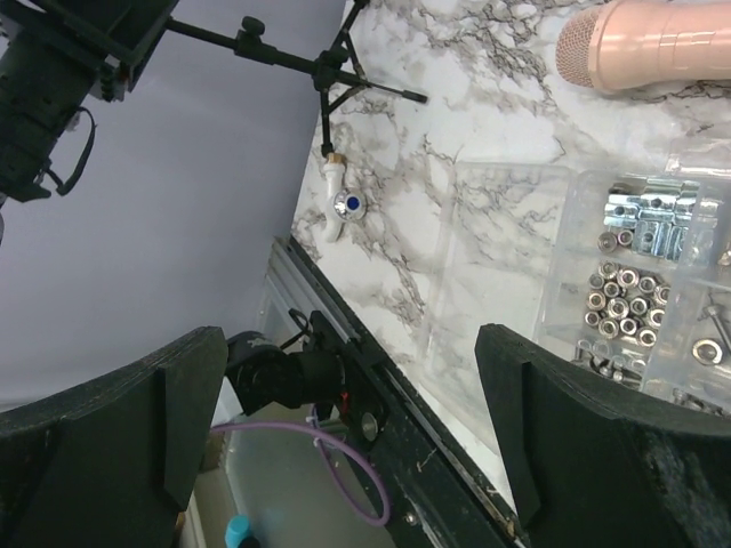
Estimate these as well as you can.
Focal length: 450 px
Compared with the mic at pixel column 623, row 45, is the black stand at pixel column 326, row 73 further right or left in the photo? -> left
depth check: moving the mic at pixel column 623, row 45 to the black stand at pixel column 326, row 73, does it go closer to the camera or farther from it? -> farther
